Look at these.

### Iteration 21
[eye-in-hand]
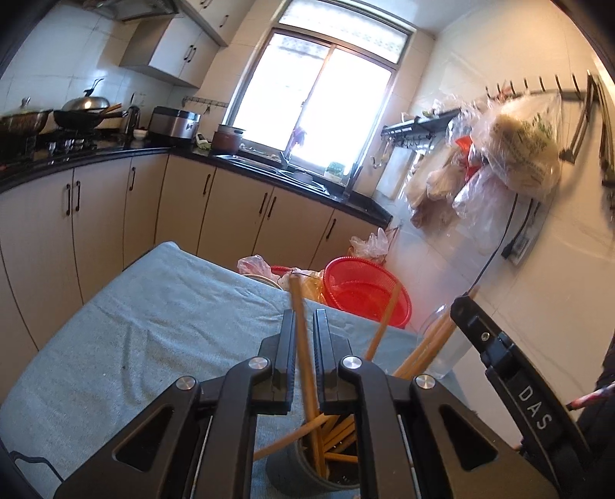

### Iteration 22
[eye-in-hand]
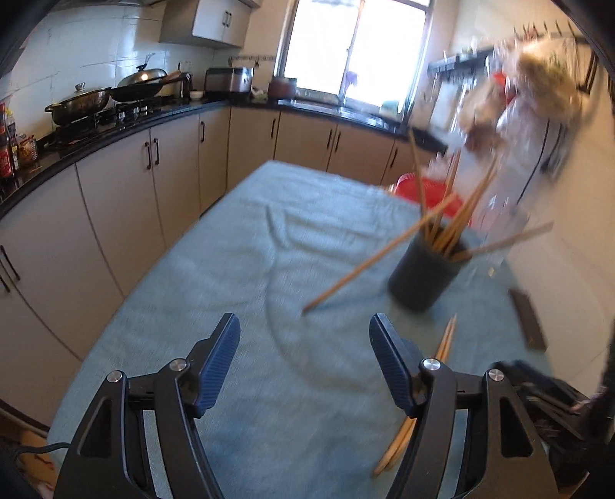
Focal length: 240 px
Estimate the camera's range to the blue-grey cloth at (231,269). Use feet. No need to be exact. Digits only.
1
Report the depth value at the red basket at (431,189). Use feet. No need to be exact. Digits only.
3
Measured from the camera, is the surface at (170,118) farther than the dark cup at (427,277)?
yes
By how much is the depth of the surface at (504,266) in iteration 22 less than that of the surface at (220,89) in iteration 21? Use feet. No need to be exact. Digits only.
3
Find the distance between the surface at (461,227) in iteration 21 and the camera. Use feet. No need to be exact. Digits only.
2
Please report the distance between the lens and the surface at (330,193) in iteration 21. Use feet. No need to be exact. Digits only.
5
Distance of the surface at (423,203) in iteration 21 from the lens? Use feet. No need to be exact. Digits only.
3
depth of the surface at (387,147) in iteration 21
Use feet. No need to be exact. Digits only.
5
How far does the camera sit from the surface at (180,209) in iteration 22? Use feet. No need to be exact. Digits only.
4
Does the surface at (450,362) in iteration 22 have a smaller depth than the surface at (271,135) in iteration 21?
yes
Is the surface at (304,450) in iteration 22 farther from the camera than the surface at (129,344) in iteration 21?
no
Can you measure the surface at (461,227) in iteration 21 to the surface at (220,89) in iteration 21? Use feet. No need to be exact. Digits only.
6
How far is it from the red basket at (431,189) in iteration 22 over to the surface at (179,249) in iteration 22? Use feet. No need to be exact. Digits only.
3
